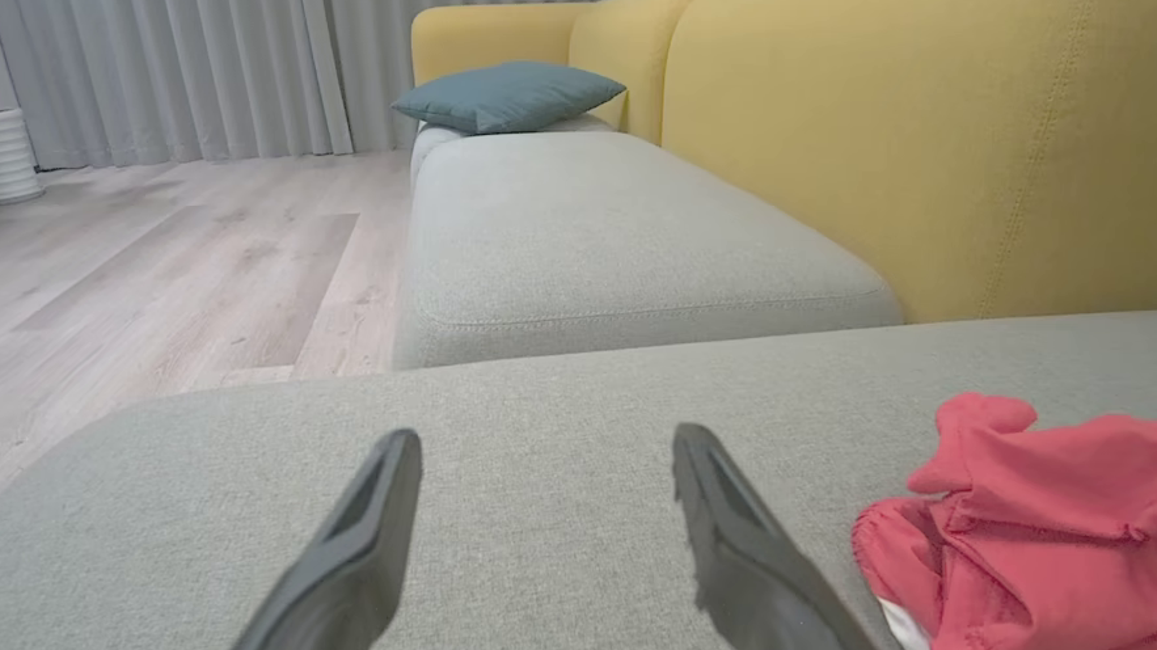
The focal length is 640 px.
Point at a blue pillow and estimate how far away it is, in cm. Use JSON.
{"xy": [518, 96], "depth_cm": 162.0}
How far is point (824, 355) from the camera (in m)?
0.462
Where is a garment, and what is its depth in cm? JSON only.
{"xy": [1111, 577], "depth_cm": 19.9}
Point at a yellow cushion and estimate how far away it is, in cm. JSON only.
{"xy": [995, 105], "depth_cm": 60.6}
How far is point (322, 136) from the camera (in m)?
3.457
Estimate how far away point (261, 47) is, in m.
3.211
